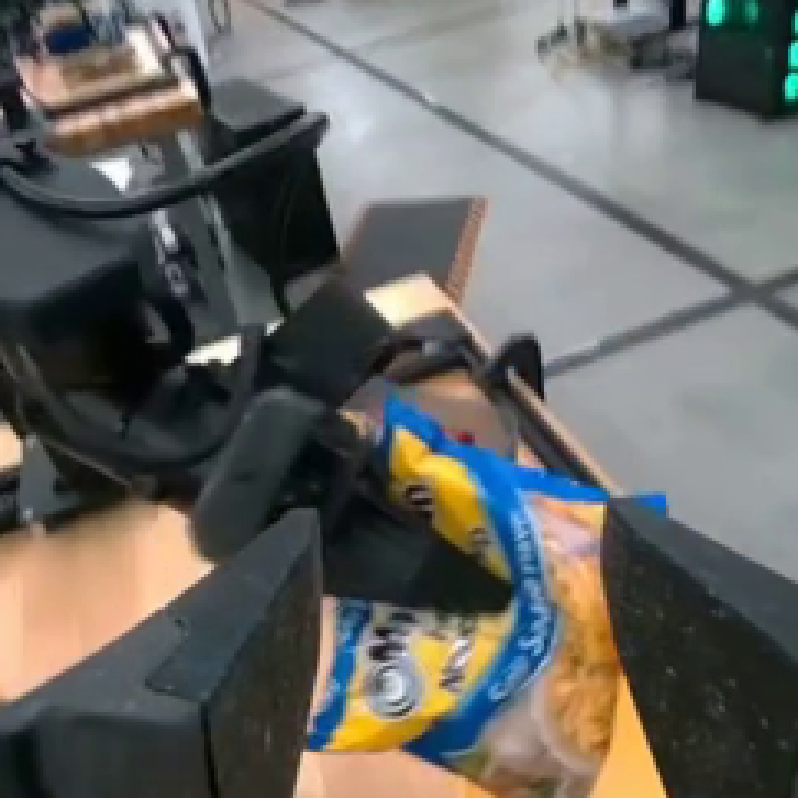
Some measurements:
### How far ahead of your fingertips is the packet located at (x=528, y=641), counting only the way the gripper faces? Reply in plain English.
Around 0.128 metres forward.

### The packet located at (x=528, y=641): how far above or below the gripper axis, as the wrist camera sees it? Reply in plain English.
Just 0.112 metres down.

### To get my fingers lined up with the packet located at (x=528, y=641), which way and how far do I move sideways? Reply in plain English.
It comes to 0.041 metres to the right.

